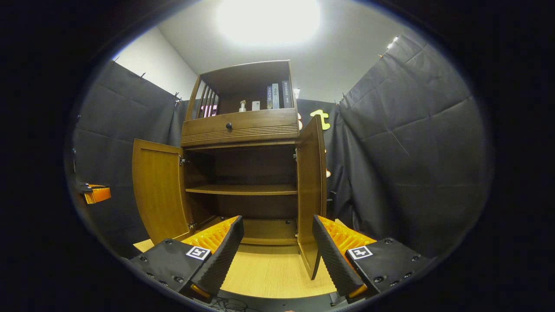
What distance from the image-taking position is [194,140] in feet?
1.80

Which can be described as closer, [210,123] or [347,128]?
[210,123]

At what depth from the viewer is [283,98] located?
72.3 centimetres

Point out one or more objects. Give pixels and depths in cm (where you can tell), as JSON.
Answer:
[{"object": "pale wooden floor board", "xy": [269, 272]}, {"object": "small dark round knob", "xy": [229, 126], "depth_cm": 53.9}]

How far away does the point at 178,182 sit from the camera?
1.668 feet

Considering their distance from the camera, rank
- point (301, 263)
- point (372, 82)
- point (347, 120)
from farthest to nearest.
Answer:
point (347, 120) → point (372, 82) → point (301, 263)

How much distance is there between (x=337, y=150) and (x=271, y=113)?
3.291 feet

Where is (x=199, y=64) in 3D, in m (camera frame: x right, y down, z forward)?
(-1.301, -1.759, 1.497)

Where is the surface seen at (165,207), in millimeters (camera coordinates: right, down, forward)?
(-461, 226, 400)

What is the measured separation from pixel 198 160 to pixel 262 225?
1.820 feet

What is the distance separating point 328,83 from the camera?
1.54 metres

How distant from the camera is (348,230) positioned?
0.09 metres

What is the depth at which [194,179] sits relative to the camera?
63.1cm

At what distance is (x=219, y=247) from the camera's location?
7.4 centimetres

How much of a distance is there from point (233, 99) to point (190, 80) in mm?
1522

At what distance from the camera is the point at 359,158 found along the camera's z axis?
104.2 centimetres

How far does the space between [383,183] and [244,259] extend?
3.171ft

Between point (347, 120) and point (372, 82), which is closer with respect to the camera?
point (372, 82)
